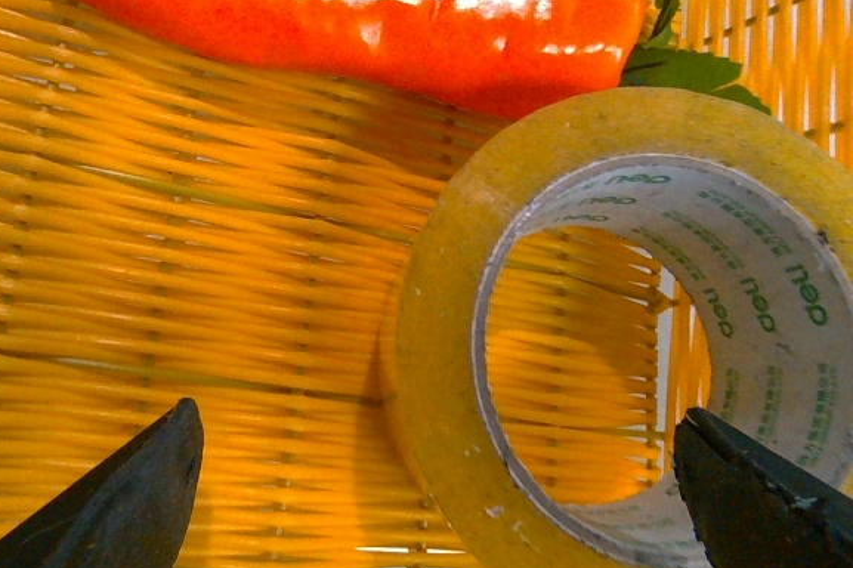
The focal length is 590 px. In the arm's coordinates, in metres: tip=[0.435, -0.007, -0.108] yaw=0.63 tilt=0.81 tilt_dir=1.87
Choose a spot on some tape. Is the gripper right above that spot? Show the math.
Tape: pixel (697, 178)
Where the gripper would land: (418, 425)
Gap right in the picture ~ 0.057 m
Gap up in the picture ~ 0.053 m
Picture right, in the arm's axes = (cos(yaw), sin(yaw)) = (cos(0.63), sin(0.63)) = (0.808, 0.589)
Picture up, in the arm's axes = (-sin(yaw), cos(yaw)) = (-0.589, 0.808)
Move = gap right * picture right + gap up * picture up = 0.057 * (0.808, 0.589) + 0.053 * (-0.589, 0.808) = (0.015, 0.076) m
Target = tip + move = (0.435, -0.007) + (0.015, 0.076) = (0.450, 0.069) m
Distance to move = sqrt(0.015**2 + 0.076**2) = 0.077 m
Lined up (within 0.02 m)? 0.077 >= 0.02, so no
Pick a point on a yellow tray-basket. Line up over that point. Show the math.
Yellow tray-basket: pixel (148, 225)
Where the gripper would land: (418, 425)
Gap right in the picture ~ -0.051 m
Gap up in the picture ~ 0.046 m
Picture right, in the arm's axes = (cos(yaw), sin(yaw)) = (cos(0.63), sin(0.63)) = (0.808, 0.589)
Picture up, in the arm's axes = (-sin(yaw), cos(yaw)) = (-0.589, 0.808)
Move = gap right * picture right + gap up * picture up = -0.051 * (0.808, 0.589) + 0.046 * (-0.589, 0.808) = (-0.068, 0.007) m
Target = tip + move = (0.435, -0.007) + (-0.068, 0.007) = (0.367, 0.000) m
Distance to move = sqrt((-0.068)**2 + 0.007**2) = 0.068 m
Lined up already (within 0.02 m)? 0.068 >= 0.02, so no
